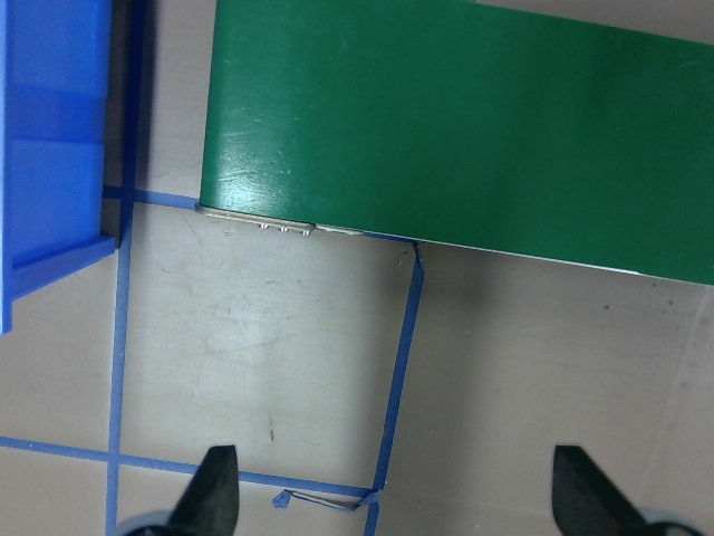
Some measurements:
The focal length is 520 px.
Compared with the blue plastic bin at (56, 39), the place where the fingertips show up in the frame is lower.
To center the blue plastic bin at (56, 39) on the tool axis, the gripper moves 19.8 centimetres to the left and 18.1 centimetres up.
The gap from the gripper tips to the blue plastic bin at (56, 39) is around 31.8 centimetres.
